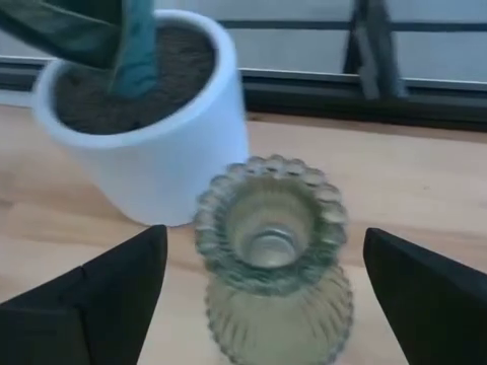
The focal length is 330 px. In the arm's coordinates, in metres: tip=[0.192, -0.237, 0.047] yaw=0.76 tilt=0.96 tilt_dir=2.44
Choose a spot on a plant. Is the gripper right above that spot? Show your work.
Plant: pixel (96, 33)
Where the gripper would land: (277, 295)
Error right in the picture ≈ -0.049 m
Error up in the picture ≈ 0.054 m
Picture right, in the arm's axes = (cos(yaw), sin(yaw)) = (cos(0.76), sin(0.76)) = (0.725, 0.689)
Picture up, in the arm's axes = (-sin(yaw), cos(yaw)) = (-0.689, 0.725)
Move = error right × picture right + error up × picture up = -0.049 × (0.725, 0.689) + 0.054 × (-0.689, 0.725) = (-0.073, 0.005) m
Goal = tip + move = (0.192, -0.237) + (-0.073, 0.005) = (0.119, -0.232) m
Distance to move = √((-0.073)² + 0.005²) = 0.073 m
Lined up (within 0.02 m)? 0.073 ≥ 0.02, so no
